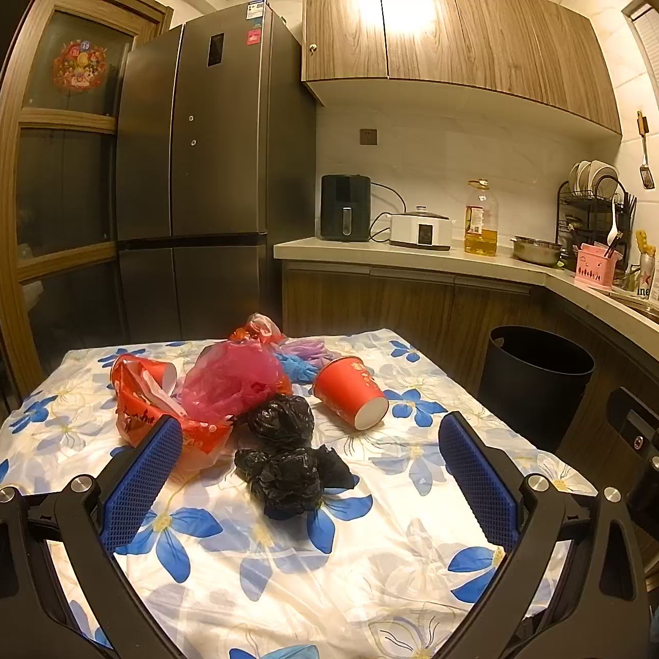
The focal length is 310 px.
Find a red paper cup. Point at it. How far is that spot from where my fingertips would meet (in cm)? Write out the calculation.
Where the fingertips would meet: at (307, 413), depth: about 13.1 cm
Red paper cup: at (345, 385), depth: about 37.7 cm
Ahead = object depth - fingertip depth = 37.7 - 13.1 = 24.6 cm
Right of the fingertips: about 4.6 cm
Down from the fingertips: about 3.0 cm
Straight-line distance = sqrt(ahead^2 + right^2 + down^2) = sqrt(24.6^2 + 4.6^2 + 3.0^2) = 25.2 cm
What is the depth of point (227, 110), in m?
0.83
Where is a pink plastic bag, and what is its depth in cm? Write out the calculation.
Position in the image: (232, 376)
Edge pixels: (214, 344), (243, 411)
Size in the image = sqrt((243 - 214)^2 + (411 - 344)^2) = 73 px
Real size: about 7.8 cm
Distance = focal length * real size / size in the image = 310 * 7.8 / 73 = 33.1 cm
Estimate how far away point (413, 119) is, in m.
1.25
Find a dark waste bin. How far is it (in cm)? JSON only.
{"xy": [537, 374], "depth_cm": 38.0}
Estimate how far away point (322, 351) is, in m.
0.52
